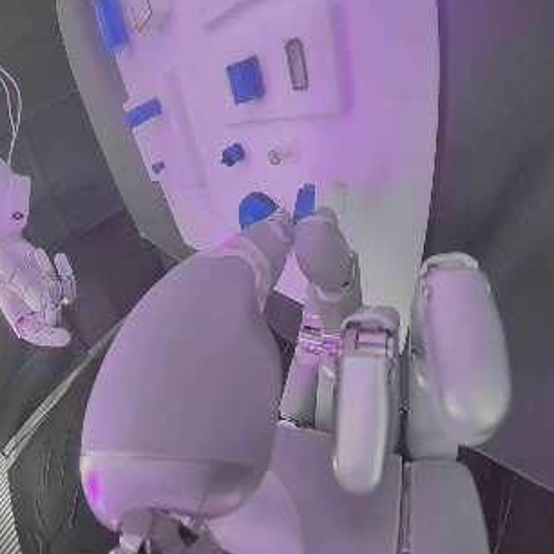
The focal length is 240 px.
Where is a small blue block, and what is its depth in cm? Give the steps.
Pixel: (245, 78)
Endpoints: (241, 63), (250, 99)
Span in pixels = sqrt((250 - 241)^2 + (99 - 63)^2) = 37 px
Actual span ≈ 2.1 cm
Depth = focal length * actual span / span in pixels = 240 * 2.1 / 37 = 13.6 cm
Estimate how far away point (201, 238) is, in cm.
37.2
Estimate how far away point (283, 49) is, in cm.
12.0
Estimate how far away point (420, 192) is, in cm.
12.1
